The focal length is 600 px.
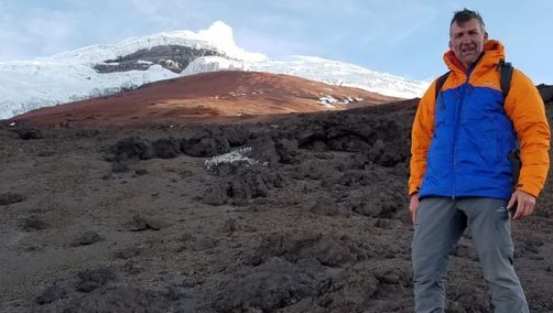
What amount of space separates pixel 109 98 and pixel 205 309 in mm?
28907

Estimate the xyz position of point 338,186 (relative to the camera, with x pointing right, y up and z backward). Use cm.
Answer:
(93, -45, -888)

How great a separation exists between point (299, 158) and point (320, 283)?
6733 millimetres

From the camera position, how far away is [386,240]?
5.97 m

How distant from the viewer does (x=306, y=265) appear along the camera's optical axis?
16.0 ft

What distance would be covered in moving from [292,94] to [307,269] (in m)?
28.1

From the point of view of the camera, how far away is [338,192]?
28.2ft

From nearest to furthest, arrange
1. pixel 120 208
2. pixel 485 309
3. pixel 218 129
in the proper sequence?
pixel 485 309, pixel 120 208, pixel 218 129

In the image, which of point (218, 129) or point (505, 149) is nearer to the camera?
point (505, 149)

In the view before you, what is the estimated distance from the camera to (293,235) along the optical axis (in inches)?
212

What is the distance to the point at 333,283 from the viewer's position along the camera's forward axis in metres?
3.85

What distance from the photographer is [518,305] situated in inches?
96.3

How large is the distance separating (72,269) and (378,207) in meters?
3.72

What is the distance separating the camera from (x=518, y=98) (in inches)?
98.5

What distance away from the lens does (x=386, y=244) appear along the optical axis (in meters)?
5.79

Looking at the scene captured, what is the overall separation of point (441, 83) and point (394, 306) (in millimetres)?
1343

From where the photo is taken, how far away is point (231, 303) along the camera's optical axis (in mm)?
4251

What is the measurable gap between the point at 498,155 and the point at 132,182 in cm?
784

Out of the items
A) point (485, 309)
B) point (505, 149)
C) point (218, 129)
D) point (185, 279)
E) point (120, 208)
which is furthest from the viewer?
point (218, 129)

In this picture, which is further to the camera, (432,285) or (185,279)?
(185,279)

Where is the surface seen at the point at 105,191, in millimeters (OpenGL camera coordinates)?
(-2622, -533, -9183)

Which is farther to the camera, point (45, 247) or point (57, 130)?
point (57, 130)

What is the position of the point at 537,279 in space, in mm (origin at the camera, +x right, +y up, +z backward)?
(2080, -980, -4692)
